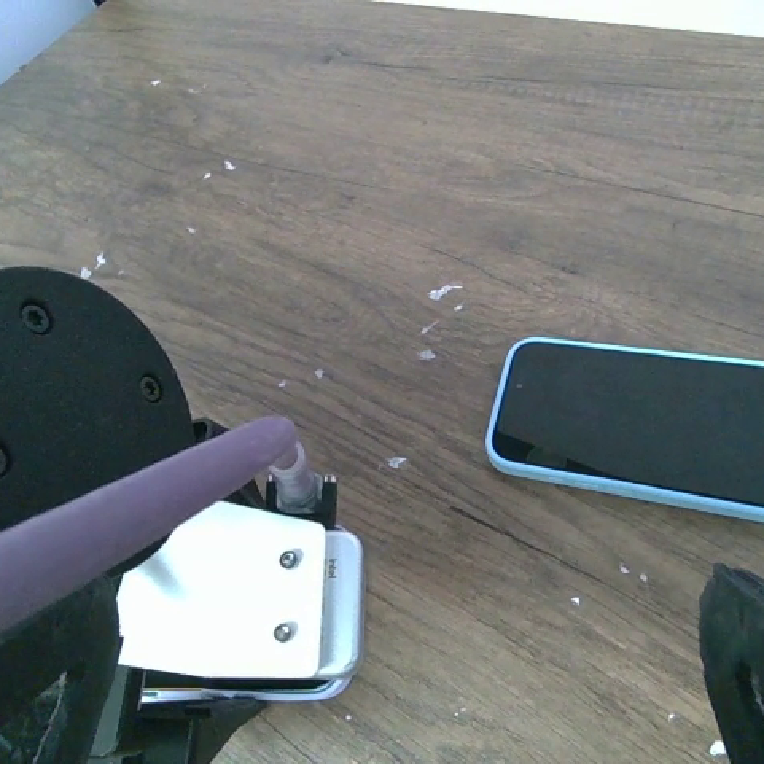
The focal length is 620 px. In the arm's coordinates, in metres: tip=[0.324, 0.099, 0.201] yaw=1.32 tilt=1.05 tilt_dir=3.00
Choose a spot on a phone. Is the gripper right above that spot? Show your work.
Phone: pixel (709, 433)
Where the gripper would land: (502, 729)
Offset right in the picture ≈ 0.103 m
Offset up in the picture ≈ 0.113 m
Picture right, in the arm's axes = (cos(yaw), sin(yaw)) = (cos(1.32), sin(1.32)) = (0.248, 0.969)
Picture up, in the arm's axes = (-sin(yaw), cos(yaw)) = (-0.969, 0.248)
Move = offset right × picture right + offset up × picture up = 0.103 × (0.248, 0.969) + 0.113 × (-0.969, 0.248) = (-0.084, 0.128) m
Target = tip + move = (0.324, 0.099) + (-0.084, 0.128) = (0.240, 0.227) m
Distance to move = √((-0.084)² + 0.128²) = 0.153 m
Lined up (within 0.02 m)? 0.153 ≥ 0.02, so no
